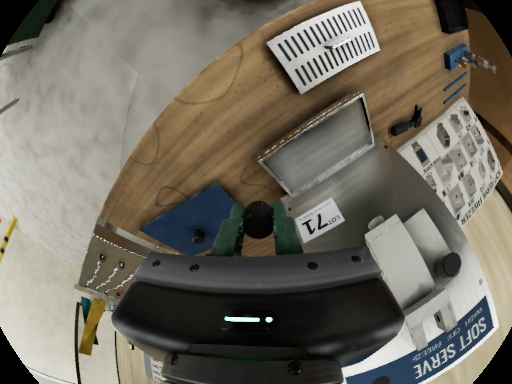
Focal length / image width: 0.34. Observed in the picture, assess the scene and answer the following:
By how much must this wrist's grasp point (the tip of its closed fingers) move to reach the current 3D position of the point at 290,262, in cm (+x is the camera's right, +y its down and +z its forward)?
(1.2, 1.1, -9.4)

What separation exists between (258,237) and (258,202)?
0.031 metres

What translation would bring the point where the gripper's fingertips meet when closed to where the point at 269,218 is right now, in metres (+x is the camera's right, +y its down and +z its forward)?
(0.008, 0.002, -0.026)

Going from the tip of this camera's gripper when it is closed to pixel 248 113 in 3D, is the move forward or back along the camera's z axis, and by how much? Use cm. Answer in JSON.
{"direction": "forward", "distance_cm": 7.5}

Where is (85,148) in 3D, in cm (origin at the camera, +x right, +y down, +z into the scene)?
(-119.9, -30.6, 77.9)

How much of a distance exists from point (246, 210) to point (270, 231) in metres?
0.028

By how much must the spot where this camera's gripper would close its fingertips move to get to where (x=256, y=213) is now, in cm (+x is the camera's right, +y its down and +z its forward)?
(-0.2, -0.2, -2.7)

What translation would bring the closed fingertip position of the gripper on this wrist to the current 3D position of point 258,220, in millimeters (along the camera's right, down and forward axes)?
(-1, 4, -26)

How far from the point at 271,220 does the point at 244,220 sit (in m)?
0.022

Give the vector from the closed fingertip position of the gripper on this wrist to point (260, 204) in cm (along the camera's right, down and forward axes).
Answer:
(0.1, -0.8, -1.4)

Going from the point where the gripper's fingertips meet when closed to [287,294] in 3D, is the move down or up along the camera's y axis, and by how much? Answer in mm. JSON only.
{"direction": "down", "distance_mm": 17}

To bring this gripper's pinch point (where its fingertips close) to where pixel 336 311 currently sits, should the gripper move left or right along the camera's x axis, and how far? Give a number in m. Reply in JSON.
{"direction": "right", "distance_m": 0.023}

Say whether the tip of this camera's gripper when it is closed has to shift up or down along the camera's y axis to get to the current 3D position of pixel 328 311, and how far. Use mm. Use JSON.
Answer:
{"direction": "down", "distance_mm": 20}

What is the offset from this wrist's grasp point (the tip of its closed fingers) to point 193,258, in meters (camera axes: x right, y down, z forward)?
(-0.032, 0.012, -0.089)

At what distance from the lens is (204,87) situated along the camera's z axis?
197 mm

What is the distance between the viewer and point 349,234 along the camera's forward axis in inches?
8.99

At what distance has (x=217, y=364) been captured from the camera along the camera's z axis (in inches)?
1.00

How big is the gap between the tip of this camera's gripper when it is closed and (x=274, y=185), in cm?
19.7

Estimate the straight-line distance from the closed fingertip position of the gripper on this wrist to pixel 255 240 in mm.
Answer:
365

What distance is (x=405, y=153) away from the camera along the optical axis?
1.068 ft
